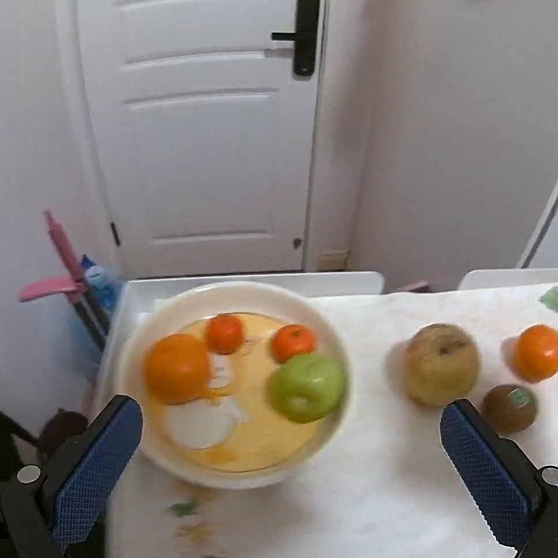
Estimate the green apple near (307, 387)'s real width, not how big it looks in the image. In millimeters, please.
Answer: Close to 64 mm.
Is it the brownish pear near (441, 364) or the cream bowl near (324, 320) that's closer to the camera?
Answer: The brownish pear is closer to the camera.
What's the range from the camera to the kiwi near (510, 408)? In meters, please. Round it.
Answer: Around 0.26 m.
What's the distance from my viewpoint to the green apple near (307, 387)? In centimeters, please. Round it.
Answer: It's about 25 cm away.
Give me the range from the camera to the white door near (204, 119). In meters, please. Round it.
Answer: Close to 0.99 m.
